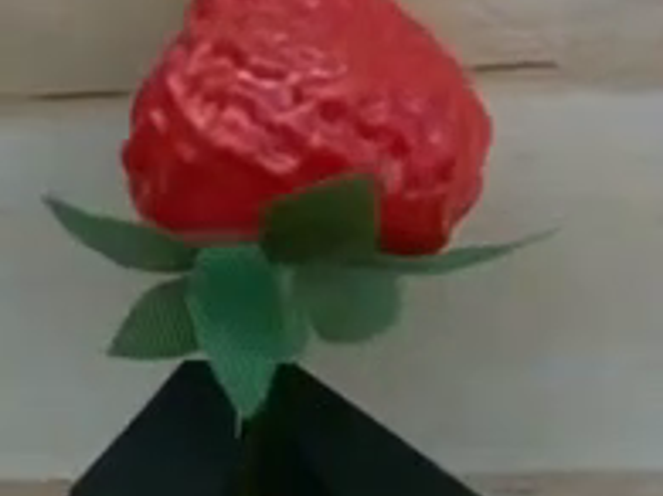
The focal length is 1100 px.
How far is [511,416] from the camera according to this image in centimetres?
15.6

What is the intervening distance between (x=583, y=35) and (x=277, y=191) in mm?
57

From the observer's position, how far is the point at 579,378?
156 mm

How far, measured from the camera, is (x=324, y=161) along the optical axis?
101mm

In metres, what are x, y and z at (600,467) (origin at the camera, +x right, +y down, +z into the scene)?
(0.036, 0.030, 0.161)

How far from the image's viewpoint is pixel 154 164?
0.330 ft

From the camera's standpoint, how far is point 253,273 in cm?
10.4

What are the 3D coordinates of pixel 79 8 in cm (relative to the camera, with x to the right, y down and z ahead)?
(-3.2, -3.1, 13.7)

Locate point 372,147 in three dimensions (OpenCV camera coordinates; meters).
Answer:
(0.003, -0.009, 0.103)

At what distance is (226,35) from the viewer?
103 mm

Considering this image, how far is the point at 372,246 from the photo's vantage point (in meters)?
0.108

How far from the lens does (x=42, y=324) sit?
5.90 inches

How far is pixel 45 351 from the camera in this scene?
15.2 cm
